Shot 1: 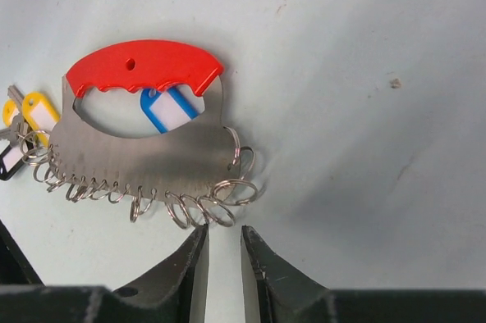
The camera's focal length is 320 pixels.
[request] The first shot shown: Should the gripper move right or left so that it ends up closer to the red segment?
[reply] left
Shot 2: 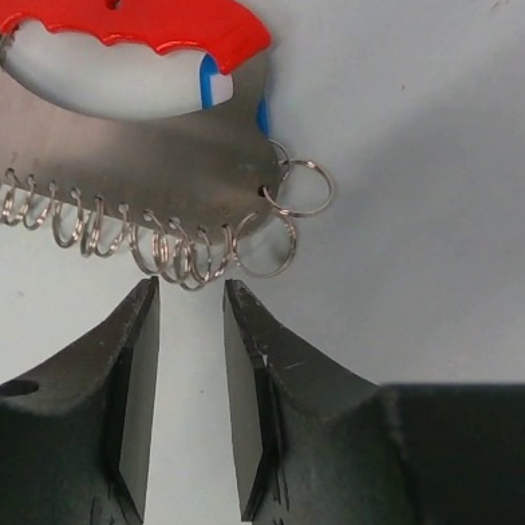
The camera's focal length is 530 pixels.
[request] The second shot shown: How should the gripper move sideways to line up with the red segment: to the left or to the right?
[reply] left
